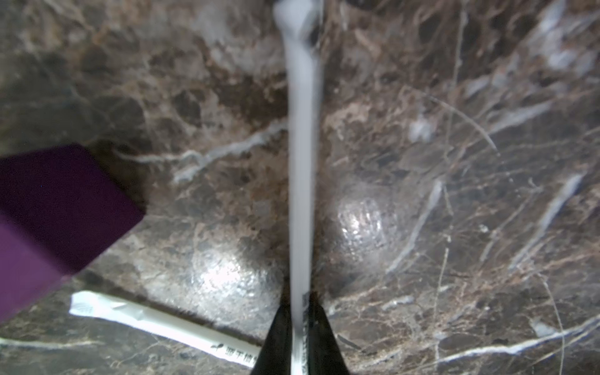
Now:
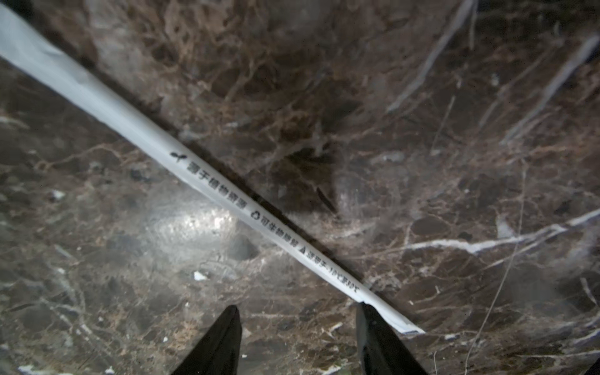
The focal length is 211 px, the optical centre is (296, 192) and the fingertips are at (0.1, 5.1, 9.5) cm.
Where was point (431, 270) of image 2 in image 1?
[473, 374]
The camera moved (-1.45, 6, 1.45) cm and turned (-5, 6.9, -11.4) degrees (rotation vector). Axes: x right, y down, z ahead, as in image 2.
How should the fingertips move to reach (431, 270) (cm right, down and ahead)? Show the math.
Same point in image 1: (473, 374)
Lens distortion: small
With the camera's turn undone = (473, 374) rotated by (5, -6.9, 11.4) degrees = (393, 357)
Parallax in y = 357 − 270 = 87 px
Pixels from centre = 357 − 192 = 165 px
Depth = (focal length × move down − pixels from centre × move ahead) / parallax = (211 × 6 − 165 × 1.45) / 87 = (1266 − 239.25) / 87 = 1026.75 / 87 = 11.8 cm
Right of the camera ≈ 7.6 cm
Down from the camera ≈ 4.1 cm
From the fingertips = (right, down, depth) − fingertips = (7.6, 4.1, 11.8) − (0.1, 5.1, 9.5) = (7.5, -1.0, 2.3) cm
Between the fingers? no
